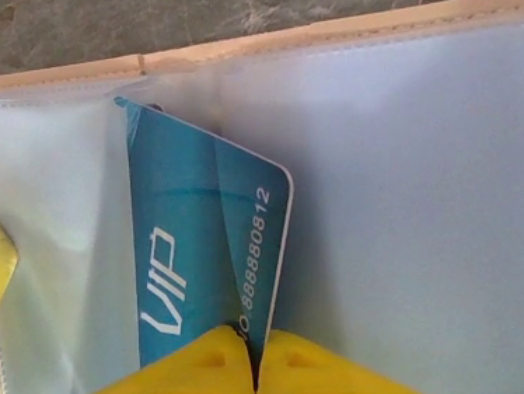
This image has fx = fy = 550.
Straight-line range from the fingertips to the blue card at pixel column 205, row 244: 2 cm.
